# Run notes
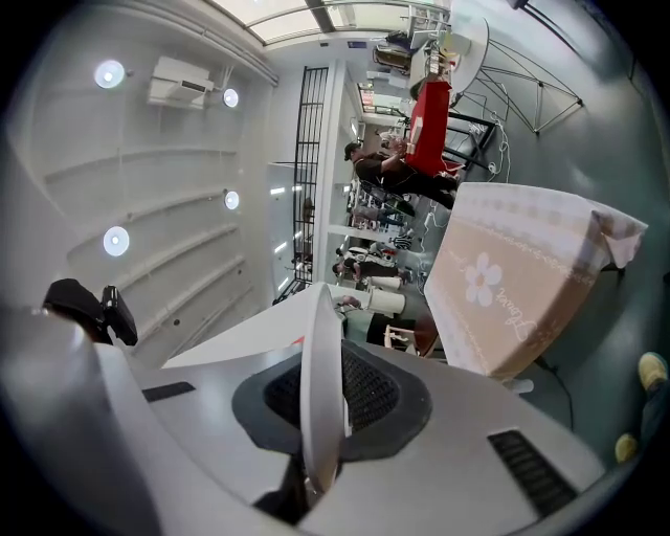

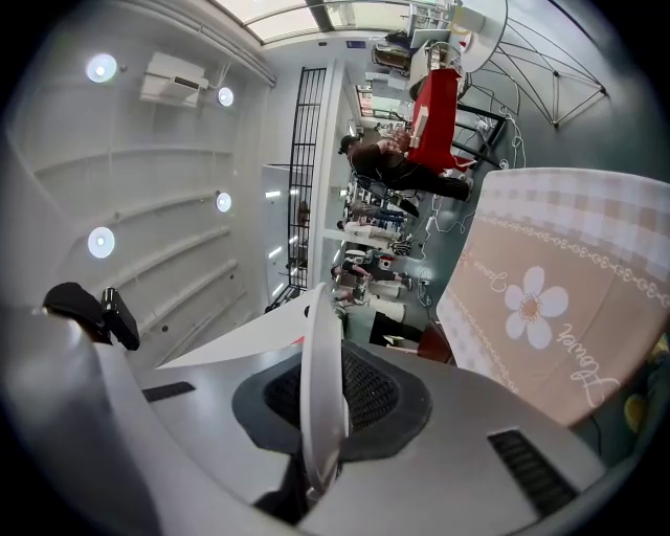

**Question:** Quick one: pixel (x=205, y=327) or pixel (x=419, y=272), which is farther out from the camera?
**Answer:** pixel (x=205, y=327)

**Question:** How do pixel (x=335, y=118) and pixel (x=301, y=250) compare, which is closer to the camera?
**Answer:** pixel (x=335, y=118)

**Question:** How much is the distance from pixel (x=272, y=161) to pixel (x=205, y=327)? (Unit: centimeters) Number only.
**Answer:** 670

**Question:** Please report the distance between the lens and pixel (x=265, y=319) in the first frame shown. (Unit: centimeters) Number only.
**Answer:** 281

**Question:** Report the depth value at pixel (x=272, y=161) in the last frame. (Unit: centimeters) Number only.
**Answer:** 457

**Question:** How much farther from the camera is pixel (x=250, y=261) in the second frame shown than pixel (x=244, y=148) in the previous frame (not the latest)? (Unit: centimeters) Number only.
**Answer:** 194

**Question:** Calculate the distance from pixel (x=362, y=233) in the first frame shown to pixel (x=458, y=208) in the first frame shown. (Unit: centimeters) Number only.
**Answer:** 435

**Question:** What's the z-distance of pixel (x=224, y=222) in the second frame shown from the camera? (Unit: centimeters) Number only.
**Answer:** 518

